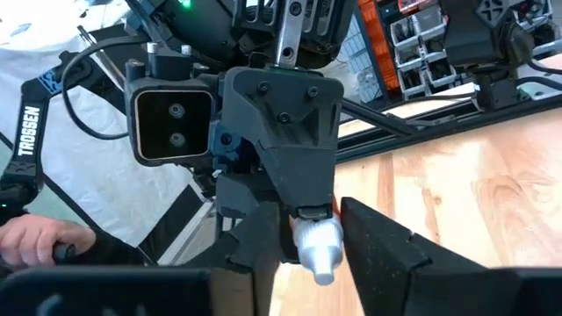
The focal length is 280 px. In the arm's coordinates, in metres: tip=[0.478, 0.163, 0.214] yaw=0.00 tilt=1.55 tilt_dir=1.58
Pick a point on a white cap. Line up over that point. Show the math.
White cap: pixel (316, 246)
Spot straight below the gripper: (310, 207)
Error right in the picture: about -0.001 m
Error up in the picture: about -0.020 m
Picture right, in the arm's axes = (cos(yaw), sin(yaw)) = (cos(0.00), sin(0.00)) = (1.000, 0.000)
Picture up, in the arm's axes = (-sin(yaw), cos(yaw)) = (0.000, 1.000)
Move = error right * picture right + error up * picture up = -0.001 * (1.000, 0.000) + (-0.020) * (0.000, 1.000) = (-0.001, -0.020) m
Goal = tip + move = (0.478, 0.163) + (-0.001, -0.020) = (0.477, 0.143) m
Length of the move = sqrt((-0.001)^2 + (-0.020)^2) = 0.02002 m
Already lined up (within 0.02 m)? 0.02002 >= 0.02, so no
